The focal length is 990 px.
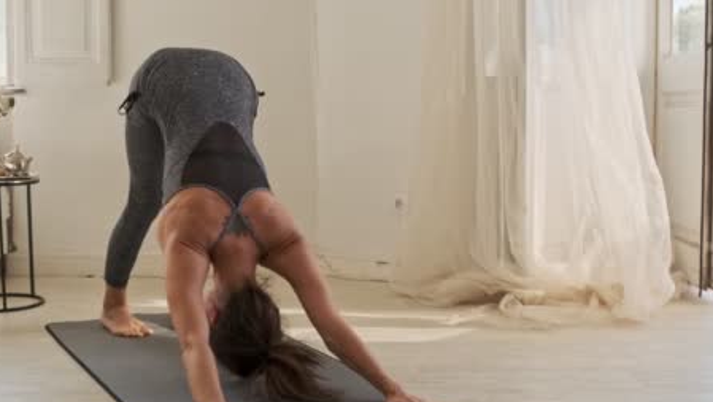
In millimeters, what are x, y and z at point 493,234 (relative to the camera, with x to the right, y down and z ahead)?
(546, 134, 3986)

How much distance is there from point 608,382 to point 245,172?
1.16 meters

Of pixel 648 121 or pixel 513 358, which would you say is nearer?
pixel 513 358

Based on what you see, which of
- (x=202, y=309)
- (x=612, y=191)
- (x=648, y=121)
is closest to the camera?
(x=202, y=309)

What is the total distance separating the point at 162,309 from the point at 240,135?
144 centimetres

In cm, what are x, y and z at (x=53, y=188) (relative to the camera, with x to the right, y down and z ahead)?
(-145, -6, 467)

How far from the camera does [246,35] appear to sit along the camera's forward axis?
4.66m

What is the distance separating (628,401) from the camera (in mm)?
2554

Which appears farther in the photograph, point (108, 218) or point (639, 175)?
point (108, 218)

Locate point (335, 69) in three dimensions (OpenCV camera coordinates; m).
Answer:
(-0.10, -0.62, 4.63)

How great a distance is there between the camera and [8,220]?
4.64 m

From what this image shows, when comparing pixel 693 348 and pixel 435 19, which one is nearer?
pixel 693 348

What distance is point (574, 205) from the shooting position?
3.88 metres

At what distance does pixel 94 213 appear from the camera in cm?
469

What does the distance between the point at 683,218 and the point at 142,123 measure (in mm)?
2474

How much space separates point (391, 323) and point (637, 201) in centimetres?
105

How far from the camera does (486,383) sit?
9.00ft

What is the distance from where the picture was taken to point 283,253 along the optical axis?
2402 millimetres

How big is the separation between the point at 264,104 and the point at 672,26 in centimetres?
187

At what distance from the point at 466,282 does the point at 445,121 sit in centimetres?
66

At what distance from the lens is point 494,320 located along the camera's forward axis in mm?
3644

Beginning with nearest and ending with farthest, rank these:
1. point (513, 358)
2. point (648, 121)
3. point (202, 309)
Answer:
point (202, 309)
point (513, 358)
point (648, 121)

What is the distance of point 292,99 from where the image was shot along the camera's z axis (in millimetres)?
4710
